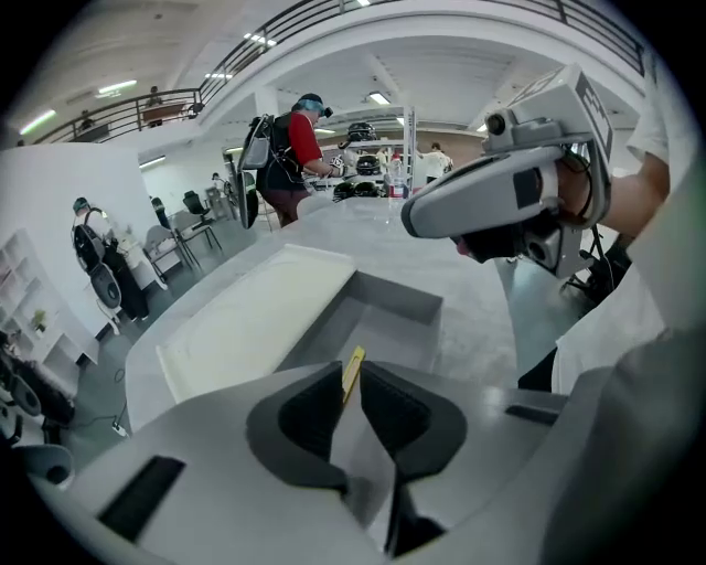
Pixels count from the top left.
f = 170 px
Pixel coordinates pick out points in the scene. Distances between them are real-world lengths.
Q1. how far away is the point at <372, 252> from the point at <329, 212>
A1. Measured in 3D, the distance from the point at <329, 212> to the point at <372, 252> is 16.3 in.

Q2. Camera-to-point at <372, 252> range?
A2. From the viewpoint of this photo, the point at <372, 252> is 16.0 in away.

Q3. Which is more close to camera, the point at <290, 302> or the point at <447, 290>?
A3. Between the point at <290, 302> and the point at <447, 290>, the one more in the foreground is the point at <290, 302>.

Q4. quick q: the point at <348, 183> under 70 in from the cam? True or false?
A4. False.

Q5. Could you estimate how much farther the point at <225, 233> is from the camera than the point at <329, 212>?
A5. Compared with the point at <329, 212>, the point at <225, 233> is farther from the lens by 88.6 in.

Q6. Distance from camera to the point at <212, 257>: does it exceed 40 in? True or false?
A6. True.

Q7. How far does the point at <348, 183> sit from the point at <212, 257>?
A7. Straight-line distance, the point at <212, 257> to the point at <348, 183>: 94.5 in.

